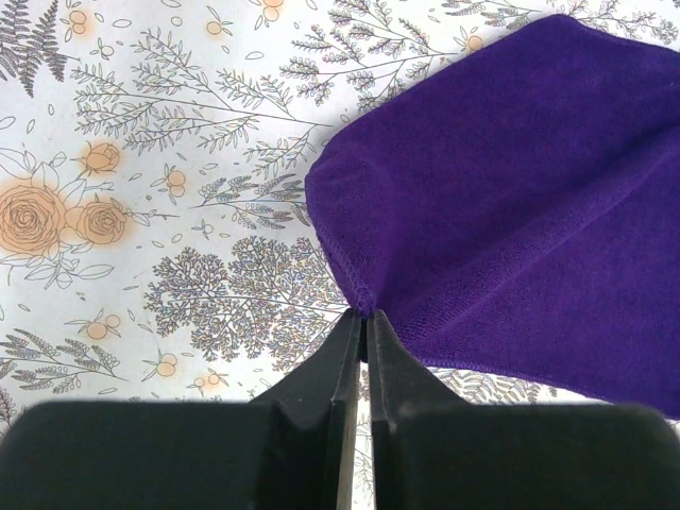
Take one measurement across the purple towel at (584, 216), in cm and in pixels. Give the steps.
Physical size ≈ 25.3 cm
Edges: (547, 382), (625, 40)
Apparent size = √((625 - 547)² + (382 - 40)²) = 351 px
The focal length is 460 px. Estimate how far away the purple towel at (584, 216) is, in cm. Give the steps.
Distance from the camera = focal length · physical size / apparent size = 460 · 25.3 / 351 = 33.2 cm
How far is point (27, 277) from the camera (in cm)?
27.2
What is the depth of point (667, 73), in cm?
33.0
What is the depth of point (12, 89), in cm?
26.6
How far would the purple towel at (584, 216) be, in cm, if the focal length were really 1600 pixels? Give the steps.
Distance from the camera = focal length · physical size / apparent size = 1600 · 25.3 / 351 = 115.3 cm
